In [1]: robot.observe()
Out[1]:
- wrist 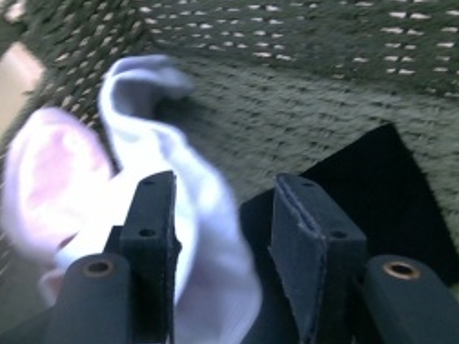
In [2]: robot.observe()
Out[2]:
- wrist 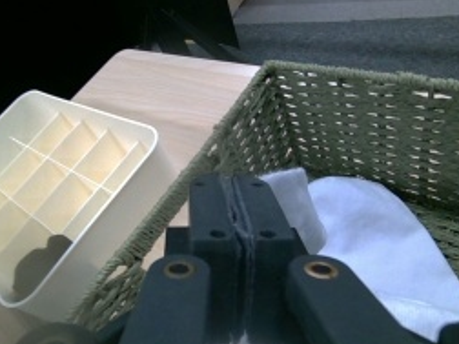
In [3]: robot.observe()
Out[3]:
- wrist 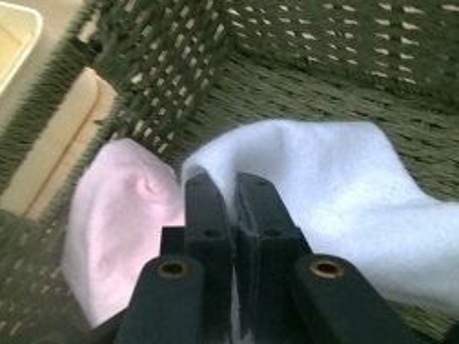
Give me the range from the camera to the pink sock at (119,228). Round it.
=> Around 18 centimeters.
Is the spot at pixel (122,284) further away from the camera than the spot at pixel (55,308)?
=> Nope.
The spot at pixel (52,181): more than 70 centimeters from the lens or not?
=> Nope.
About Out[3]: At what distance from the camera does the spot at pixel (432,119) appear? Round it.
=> Around 22 centimeters.
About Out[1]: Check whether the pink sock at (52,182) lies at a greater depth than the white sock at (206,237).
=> Yep.
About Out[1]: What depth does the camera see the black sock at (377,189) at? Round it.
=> Around 21 centimeters.
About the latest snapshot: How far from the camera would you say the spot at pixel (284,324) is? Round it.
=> Around 8 centimeters.
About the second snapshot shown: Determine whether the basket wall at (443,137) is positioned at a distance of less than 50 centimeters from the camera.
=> Yep.
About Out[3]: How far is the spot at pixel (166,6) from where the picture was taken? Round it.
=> Around 21 centimeters.
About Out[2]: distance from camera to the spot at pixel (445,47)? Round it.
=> Around 130 centimeters.
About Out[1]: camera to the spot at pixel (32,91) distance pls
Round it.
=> Around 24 centimeters.
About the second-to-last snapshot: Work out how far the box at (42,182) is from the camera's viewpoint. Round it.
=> Around 44 centimeters.
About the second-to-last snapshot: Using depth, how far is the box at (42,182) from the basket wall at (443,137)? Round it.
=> Around 40 centimeters.
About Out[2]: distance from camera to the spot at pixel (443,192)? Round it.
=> Around 29 centimeters.
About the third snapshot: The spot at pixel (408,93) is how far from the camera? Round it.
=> Around 23 centimeters.
